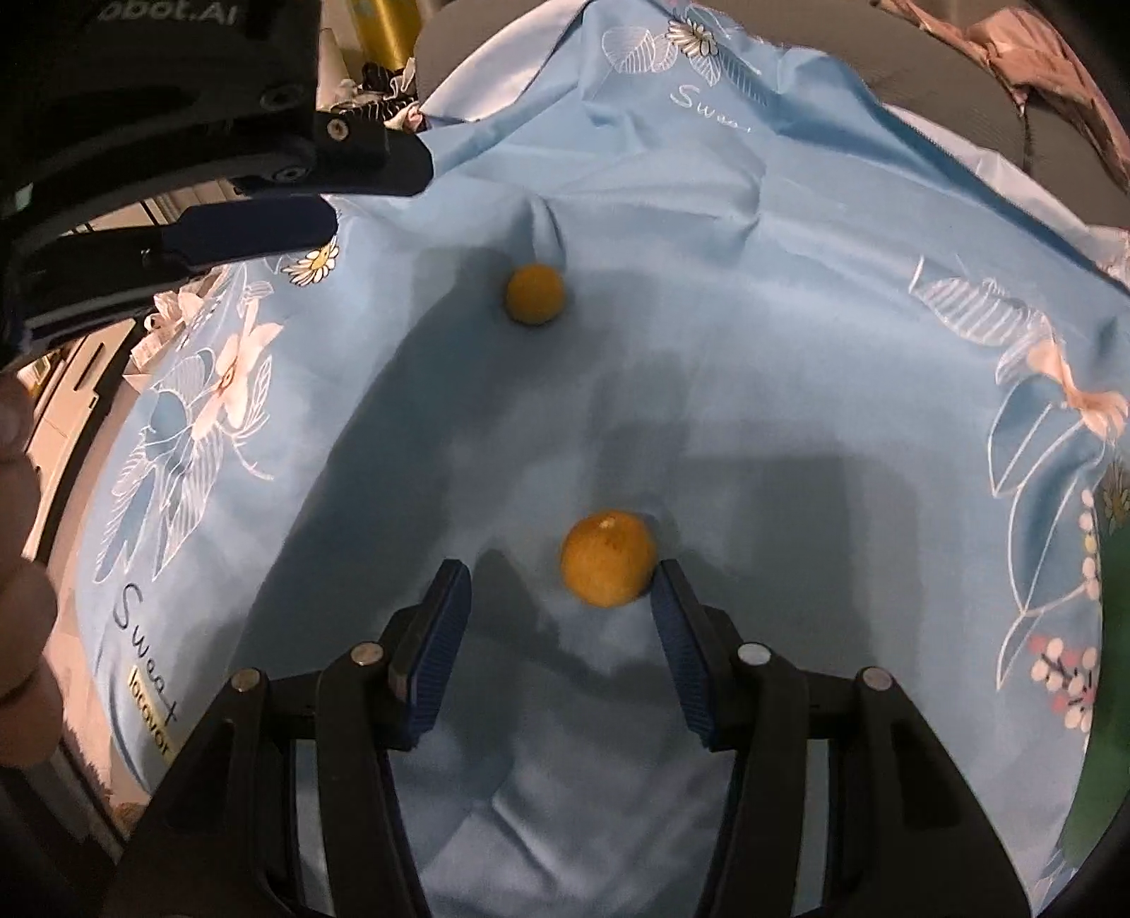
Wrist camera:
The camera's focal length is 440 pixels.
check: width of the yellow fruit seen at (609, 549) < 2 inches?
Yes
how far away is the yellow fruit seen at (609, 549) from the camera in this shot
About 4.3 inches
